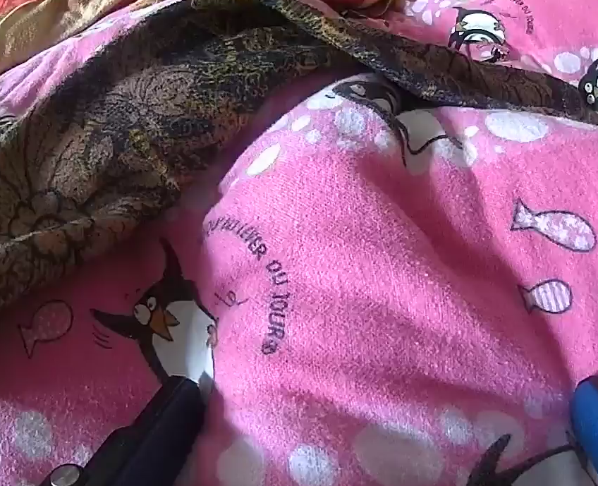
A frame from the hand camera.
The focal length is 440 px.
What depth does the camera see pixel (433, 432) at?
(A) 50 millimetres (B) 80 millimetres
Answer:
(B) 80 millimetres
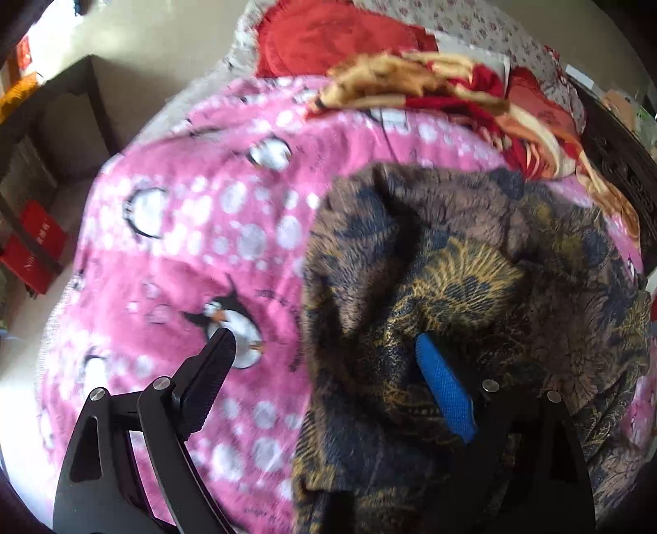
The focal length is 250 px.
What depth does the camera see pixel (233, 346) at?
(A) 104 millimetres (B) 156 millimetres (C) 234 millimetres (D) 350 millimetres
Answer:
(A) 104 millimetres
